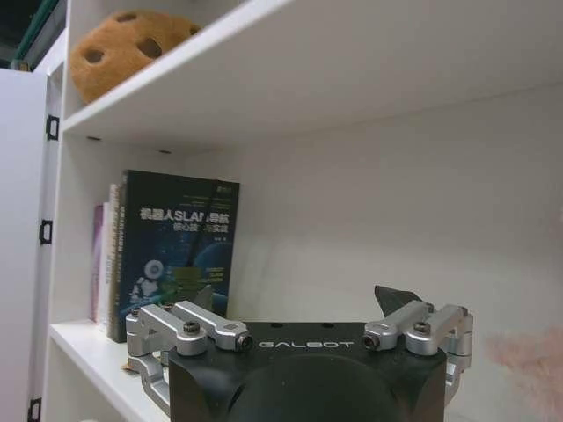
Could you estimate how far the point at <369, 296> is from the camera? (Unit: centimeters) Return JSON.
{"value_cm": 42.4}
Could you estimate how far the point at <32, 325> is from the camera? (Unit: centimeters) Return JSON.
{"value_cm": 171.8}
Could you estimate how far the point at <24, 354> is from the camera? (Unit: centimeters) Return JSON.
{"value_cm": 169.9}
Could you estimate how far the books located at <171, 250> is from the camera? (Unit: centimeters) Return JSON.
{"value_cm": 55.4}
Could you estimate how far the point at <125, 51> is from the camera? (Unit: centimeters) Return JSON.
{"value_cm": 53.9}
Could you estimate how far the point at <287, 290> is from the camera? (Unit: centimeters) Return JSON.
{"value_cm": 52.2}
